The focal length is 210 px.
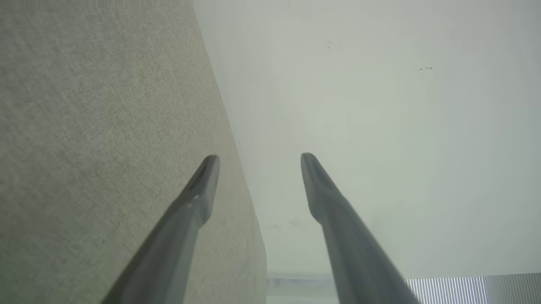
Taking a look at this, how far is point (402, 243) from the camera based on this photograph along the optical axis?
945 millimetres

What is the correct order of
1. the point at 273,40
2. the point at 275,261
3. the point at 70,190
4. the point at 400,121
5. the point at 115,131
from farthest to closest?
the point at 275,261
the point at 400,121
the point at 273,40
the point at 115,131
the point at 70,190

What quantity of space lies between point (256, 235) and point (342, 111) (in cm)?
44.2

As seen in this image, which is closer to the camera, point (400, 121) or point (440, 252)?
point (400, 121)

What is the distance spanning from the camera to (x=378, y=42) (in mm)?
525

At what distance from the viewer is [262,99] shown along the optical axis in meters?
0.63

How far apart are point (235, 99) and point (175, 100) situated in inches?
16.07

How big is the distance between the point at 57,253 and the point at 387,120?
0.73 m

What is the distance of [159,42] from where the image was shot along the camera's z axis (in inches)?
8.45

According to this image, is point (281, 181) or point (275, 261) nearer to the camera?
point (281, 181)

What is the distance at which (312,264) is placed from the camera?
107.9 cm

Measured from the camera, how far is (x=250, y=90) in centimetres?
61.5

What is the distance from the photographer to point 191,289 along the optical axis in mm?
233

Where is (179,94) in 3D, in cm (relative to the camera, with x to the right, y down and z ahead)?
(-10.7, -6.0, 24.3)

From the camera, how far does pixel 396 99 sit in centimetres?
60.2

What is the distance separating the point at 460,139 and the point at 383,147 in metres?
0.25

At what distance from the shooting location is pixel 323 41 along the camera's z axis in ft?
1.74

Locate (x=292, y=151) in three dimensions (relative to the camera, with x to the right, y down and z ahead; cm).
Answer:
(7.8, 2.4, 72.3)

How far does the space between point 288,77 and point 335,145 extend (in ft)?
0.92

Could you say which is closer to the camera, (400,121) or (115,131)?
(115,131)

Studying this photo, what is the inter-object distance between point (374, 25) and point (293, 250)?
1.02 metres

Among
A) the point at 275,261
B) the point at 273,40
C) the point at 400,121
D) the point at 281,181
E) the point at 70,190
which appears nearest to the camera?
the point at 70,190

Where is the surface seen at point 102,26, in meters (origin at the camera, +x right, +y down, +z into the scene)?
(-0.125, -0.088, 0.147)
